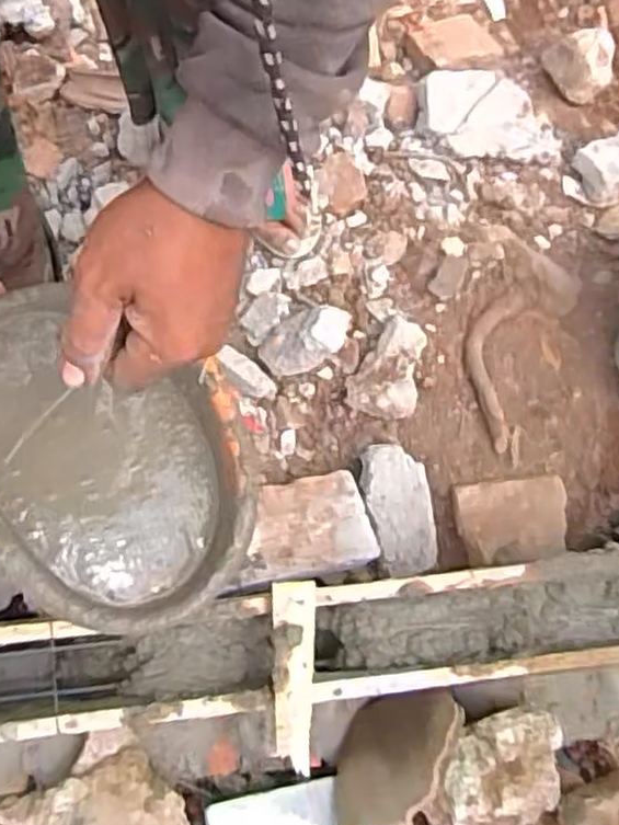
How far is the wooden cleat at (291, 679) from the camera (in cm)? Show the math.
Edges: (294, 581), (294, 771)
Real span ≈ 18.4 cm
Apparent span = 771 - 581 = 190 px
Focal length ≈ 790 px
Depth = focal length × real span / apparent span = 790 × 18.4 / 190 = 76.5 cm
